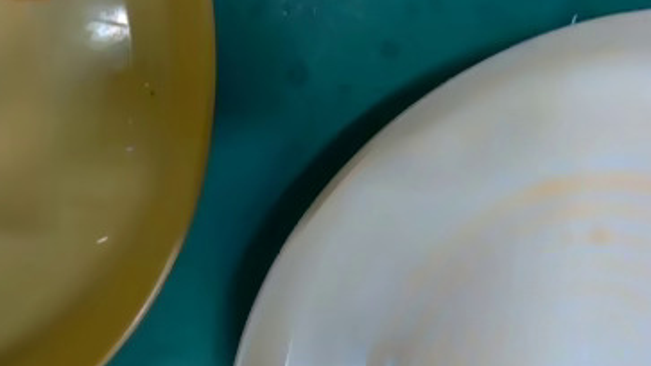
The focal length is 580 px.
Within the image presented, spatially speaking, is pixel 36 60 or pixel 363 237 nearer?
pixel 36 60

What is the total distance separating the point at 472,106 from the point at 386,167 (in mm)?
23

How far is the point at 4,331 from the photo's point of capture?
0.418ft

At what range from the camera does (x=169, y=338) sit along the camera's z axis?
0.461 ft

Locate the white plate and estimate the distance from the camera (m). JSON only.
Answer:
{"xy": [549, 284], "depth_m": 0.153}

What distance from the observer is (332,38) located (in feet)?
0.437

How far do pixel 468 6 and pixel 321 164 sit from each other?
0.048m

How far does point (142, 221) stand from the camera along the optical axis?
0.124m

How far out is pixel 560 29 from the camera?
0.128m

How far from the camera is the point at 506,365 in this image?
0.156 m

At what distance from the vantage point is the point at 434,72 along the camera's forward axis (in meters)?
0.139

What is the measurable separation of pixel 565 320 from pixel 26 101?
5.57 inches

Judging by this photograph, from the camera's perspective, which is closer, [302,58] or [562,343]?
[302,58]

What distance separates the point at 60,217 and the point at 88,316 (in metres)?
0.023

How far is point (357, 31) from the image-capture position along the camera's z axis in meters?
0.134

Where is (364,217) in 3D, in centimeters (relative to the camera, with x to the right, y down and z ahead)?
(0.9, 0.8, 13.7)

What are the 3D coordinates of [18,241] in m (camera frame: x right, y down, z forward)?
(-0.068, 0.013, 0.123)
